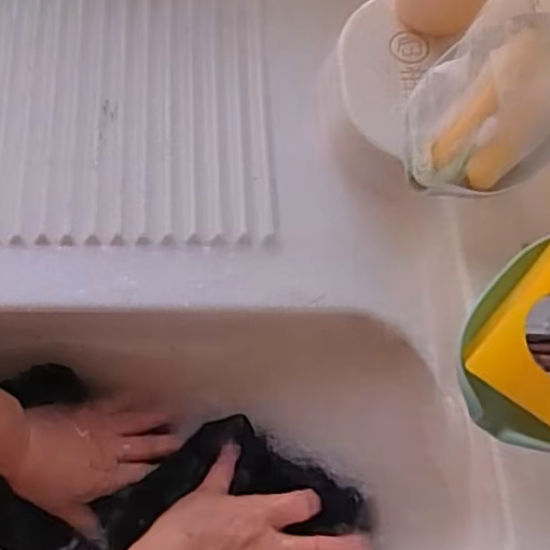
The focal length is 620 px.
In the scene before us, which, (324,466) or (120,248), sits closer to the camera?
(120,248)

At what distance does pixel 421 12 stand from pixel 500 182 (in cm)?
15.0

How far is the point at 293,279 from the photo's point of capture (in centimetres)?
47.3

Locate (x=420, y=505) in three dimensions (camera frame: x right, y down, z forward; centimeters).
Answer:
(9.9, 16.1, 50.7)

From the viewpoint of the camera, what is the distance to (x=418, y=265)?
0.483 meters

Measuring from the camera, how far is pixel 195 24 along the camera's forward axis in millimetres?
507

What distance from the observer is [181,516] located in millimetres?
459

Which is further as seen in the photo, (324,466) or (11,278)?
(324,466)

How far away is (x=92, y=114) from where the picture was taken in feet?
1.550

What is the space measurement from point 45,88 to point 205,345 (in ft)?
0.831

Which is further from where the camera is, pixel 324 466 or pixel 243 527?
pixel 324 466

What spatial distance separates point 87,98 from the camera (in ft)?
1.556

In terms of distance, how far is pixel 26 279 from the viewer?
1.454ft

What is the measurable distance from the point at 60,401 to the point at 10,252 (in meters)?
0.145

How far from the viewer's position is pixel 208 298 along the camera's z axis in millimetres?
460

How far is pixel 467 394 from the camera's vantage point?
360mm

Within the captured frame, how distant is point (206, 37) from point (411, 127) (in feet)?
0.716

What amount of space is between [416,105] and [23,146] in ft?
0.976

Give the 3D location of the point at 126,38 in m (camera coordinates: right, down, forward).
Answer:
(-0.125, -0.201, 0.492)

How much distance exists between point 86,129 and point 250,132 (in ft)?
0.433

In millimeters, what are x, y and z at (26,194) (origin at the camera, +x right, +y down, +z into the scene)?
(-192, -62, 451)
